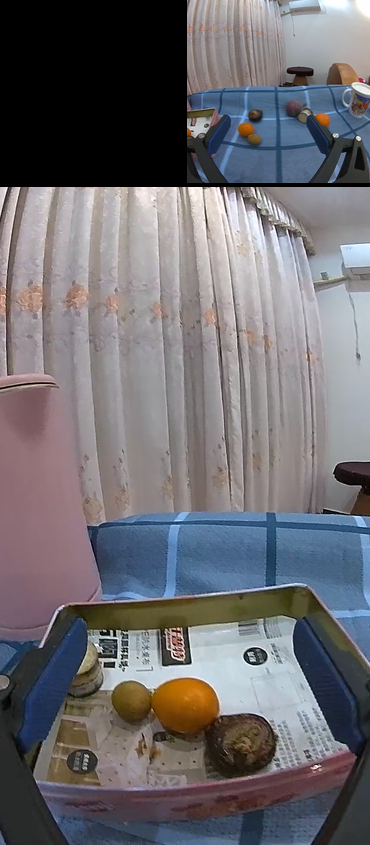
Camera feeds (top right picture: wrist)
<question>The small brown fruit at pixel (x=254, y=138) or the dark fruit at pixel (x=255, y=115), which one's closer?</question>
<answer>small brown fruit</answer>
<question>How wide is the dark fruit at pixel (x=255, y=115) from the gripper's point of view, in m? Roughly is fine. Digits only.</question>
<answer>0.04</answer>
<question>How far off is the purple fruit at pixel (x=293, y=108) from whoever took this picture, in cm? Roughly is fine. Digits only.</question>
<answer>25</answer>
